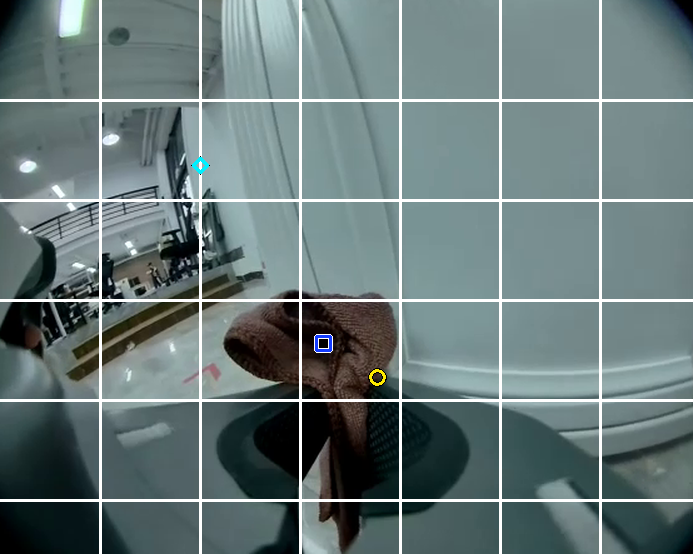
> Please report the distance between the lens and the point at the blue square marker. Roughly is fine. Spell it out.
Nine centimetres.
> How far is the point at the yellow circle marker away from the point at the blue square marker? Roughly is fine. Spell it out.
Three centimetres.
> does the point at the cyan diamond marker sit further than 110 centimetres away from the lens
Yes.
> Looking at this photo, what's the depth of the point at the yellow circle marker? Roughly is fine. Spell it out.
Nine centimetres.
